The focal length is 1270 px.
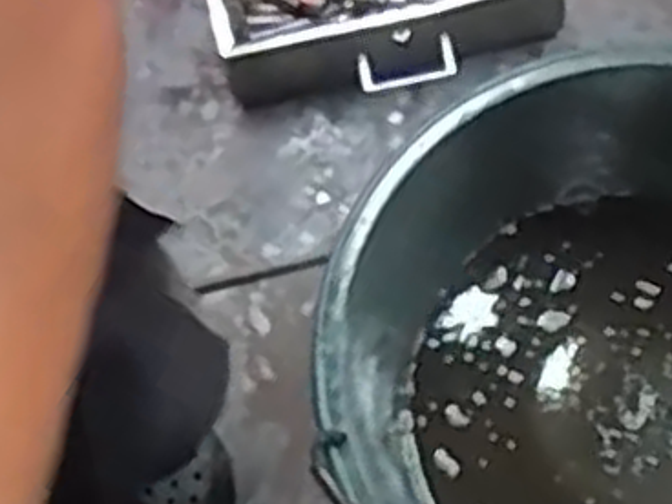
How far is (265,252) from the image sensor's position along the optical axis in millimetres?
1463

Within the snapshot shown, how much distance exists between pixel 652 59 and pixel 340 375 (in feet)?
1.391

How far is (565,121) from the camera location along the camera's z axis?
1.334 metres

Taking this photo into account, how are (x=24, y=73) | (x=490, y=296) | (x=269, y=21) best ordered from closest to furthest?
(x=24, y=73) < (x=490, y=296) < (x=269, y=21)

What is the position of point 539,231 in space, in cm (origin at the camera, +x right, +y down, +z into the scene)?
(22.6, -2.3, 140.0)

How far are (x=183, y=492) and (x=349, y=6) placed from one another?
0.587 metres

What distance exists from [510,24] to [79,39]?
3.875 feet

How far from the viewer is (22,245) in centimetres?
35.6

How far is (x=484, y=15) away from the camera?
1458 mm

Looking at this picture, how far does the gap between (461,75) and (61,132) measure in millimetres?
1165

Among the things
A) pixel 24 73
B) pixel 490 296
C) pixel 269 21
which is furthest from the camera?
pixel 269 21

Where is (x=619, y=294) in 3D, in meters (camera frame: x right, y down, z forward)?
(0.311, 0.048, 1.376)

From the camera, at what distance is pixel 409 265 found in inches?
53.15

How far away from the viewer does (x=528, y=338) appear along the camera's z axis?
4.530ft

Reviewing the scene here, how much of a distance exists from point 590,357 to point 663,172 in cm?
21.6

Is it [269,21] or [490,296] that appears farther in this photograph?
[269,21]

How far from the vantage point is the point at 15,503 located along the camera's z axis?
1.180 feet

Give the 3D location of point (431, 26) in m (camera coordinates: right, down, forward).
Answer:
(0.110, -0.260, 1.452)

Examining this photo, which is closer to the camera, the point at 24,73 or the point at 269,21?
the point at 24,73

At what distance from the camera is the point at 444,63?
4.744ft

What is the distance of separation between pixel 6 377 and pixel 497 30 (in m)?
1.196

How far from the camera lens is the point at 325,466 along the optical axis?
1.105m
